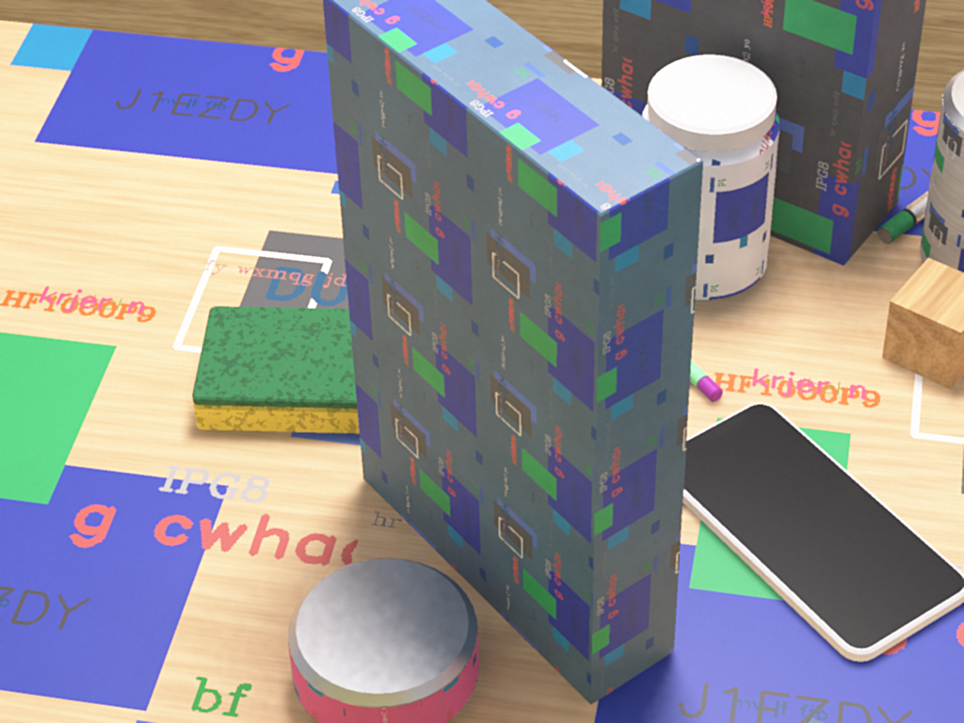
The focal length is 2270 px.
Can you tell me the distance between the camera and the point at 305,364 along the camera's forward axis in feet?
3.76

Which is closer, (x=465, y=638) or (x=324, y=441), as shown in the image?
(x=465, y=638)

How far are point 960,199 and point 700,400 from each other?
0.17 m

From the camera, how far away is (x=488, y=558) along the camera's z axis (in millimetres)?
1040

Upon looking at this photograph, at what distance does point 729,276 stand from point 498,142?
36.1 centimetres

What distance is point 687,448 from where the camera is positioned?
1.12 metres

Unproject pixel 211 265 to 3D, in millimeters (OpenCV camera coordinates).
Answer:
(-148, -53, 1239)

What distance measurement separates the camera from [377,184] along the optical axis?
3.144ft

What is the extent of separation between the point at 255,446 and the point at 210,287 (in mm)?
124

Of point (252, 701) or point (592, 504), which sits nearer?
point (592, 504)

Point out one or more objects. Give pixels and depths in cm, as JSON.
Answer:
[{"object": "can", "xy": [384, 645], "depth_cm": 100.2}, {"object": "sponge", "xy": [276, 371], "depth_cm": 114.3}]

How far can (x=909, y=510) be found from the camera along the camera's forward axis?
1.10m

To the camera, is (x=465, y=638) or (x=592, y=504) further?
(x=465, y=638)

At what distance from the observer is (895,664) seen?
1033mm

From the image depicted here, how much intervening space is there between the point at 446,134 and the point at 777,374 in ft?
1.12

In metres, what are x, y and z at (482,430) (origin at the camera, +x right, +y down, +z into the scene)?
(0.000, 0.030, 0.983)

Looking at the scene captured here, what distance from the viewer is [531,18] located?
1.59 m

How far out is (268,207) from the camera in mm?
1273
